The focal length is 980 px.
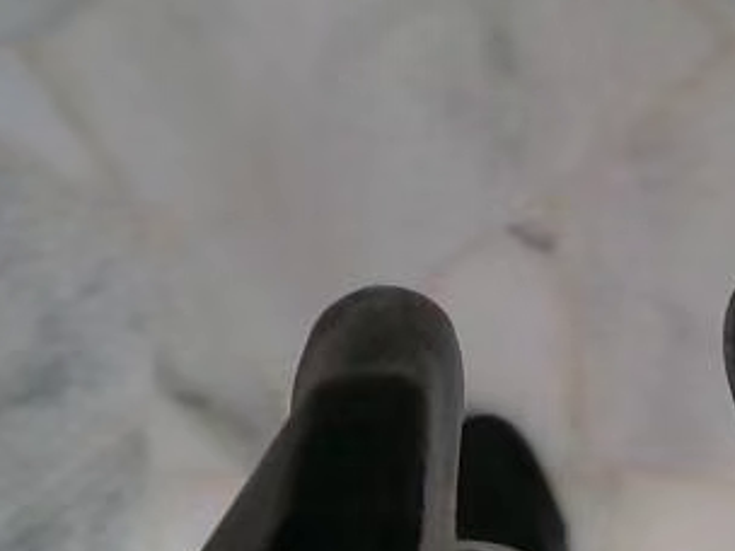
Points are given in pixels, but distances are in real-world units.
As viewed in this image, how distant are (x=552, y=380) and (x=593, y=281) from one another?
0.072 m

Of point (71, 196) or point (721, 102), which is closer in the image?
point (721, 102)

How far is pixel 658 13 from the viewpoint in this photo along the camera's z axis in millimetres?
639

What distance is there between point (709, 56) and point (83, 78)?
43.5cm

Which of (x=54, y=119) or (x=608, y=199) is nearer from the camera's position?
(x=608, y=199)

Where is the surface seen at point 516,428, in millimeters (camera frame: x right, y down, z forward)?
(100, 103, 641)

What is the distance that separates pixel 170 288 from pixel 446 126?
22.0 centimetres

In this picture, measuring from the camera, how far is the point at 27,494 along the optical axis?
705 millimetres

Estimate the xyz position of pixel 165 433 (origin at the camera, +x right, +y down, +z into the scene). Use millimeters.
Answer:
(-136, 110, 688)

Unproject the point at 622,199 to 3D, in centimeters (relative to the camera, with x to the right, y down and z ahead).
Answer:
(17.1, -5.0, 63.6)

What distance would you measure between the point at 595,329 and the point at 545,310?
0.119ft

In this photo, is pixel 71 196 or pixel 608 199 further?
pixel 71 196

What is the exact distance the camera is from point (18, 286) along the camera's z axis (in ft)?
2.352

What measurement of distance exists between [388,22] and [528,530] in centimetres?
35.4

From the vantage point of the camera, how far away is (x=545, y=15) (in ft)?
2.148

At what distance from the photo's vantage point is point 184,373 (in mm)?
688

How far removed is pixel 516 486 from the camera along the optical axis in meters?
0.620

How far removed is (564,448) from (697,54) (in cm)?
27.8

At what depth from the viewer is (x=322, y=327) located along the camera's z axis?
0.318 ft

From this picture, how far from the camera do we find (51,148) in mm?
720

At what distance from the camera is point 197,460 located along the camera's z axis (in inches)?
26.87
